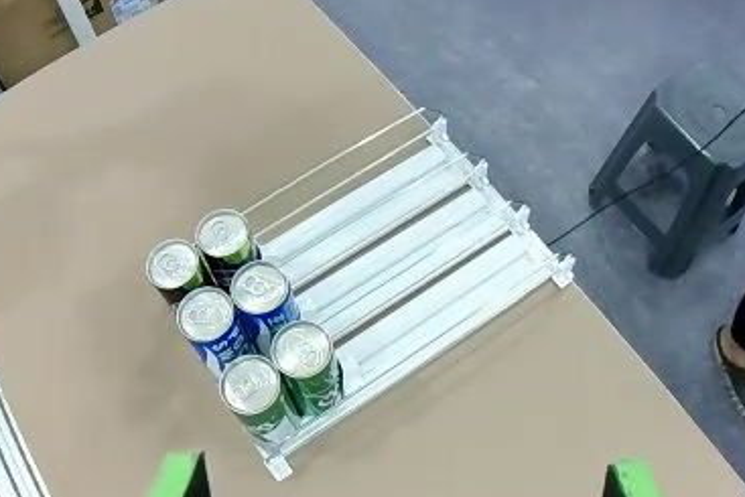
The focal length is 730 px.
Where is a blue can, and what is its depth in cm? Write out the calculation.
Location: (206, 313)
Opposite edges: (192, 344), (234, 312)
Span in pixels = √((234 - 192)² + (344 - 312)²) = 53 px
True span ≈ 4.6 cm
Depth = focal length · true span / span in pixels = 730 · 4.6 / 53 = 63.4 cm
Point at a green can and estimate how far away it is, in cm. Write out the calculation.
Location: (301, 345)
Opposite edges: (284, 379), (334, 354)
Span in pixels = √((334 - 284)² + (379 - 354)²) = 56 px
True span ≈ 4.6 cm
Depth = focal length · true span / span in pixels = 730 · 4.6 / 56 = 60.0 cm
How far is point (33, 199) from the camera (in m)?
0.850
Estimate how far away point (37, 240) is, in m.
0.824
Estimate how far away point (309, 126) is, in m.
0.885
